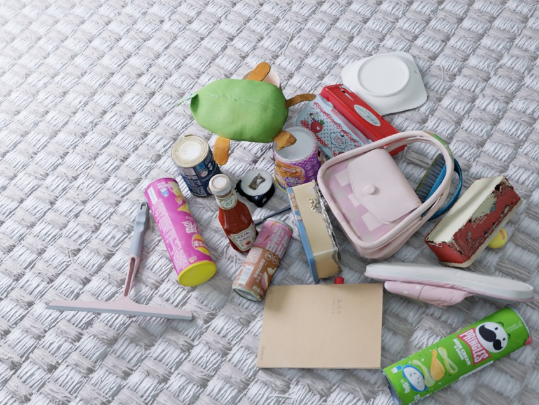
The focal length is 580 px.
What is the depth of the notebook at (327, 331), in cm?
98.8
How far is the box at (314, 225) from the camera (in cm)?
103.9
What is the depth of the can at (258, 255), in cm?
104.6
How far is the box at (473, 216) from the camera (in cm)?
100.8
